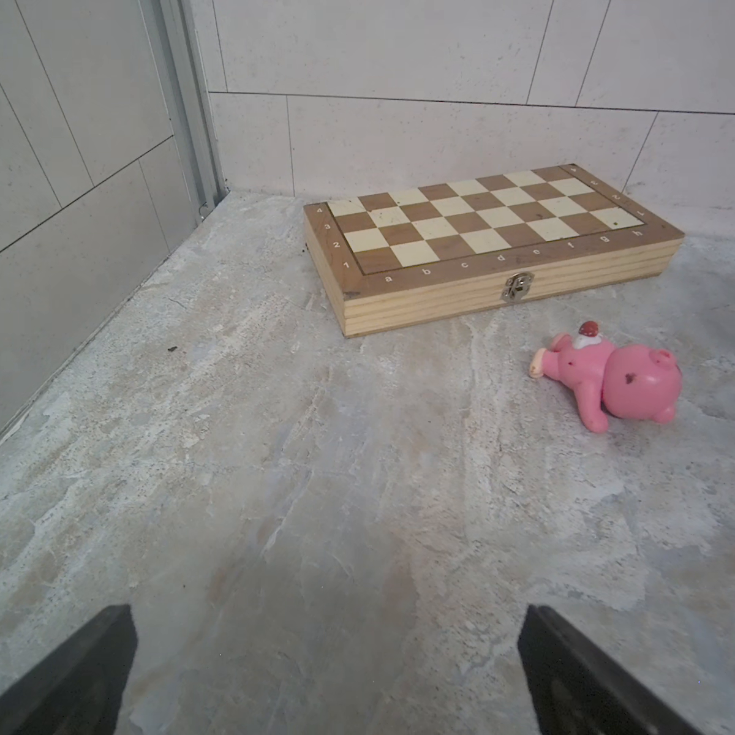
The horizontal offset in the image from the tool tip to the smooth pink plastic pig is 6 inches to the right.
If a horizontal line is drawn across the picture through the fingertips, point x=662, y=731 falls below it.
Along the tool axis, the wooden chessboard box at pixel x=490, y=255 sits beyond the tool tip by 8 inches.
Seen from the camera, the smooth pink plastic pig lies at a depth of 8 inches.
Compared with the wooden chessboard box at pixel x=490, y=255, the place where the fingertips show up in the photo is lower.
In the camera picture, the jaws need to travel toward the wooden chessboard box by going up.
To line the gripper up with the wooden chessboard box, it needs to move 4 inches to the right.
